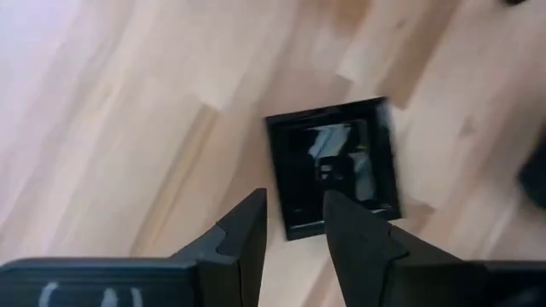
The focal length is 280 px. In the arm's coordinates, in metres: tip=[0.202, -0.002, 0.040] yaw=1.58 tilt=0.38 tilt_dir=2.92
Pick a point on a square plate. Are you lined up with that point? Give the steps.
Square plate: pixel (334, 166)
Spot straight below the gripper: (288, 193)
Error right in the image ≈ 0.024 m
Error up in the image ≈ 0.014 m
Image right, in the arm's axes = (cos(yaw), sin(yaw)) = (cos(1.58), sin(1.58)) = (-0.009, 1.000)
Image up, in the arm's axes = (-sin(yaw), cos(yaw)) = (-1.000, -0.009)
Move = error right × image right + error up × image up = 0.024 × (-0.009, 1.000) + 0.014 × (-1.000, -0.009) = (-0.014, 0.024) m
Target = tip + move = (0.202, -0.002) + (-0.014, 0.024) = (0.188, 0.022) m
Length of the move = √((-0.014)² + 0.024²) = 0.028 m
Lined up (within 0.02 m)? 0.028 ≥ 0.02, so no
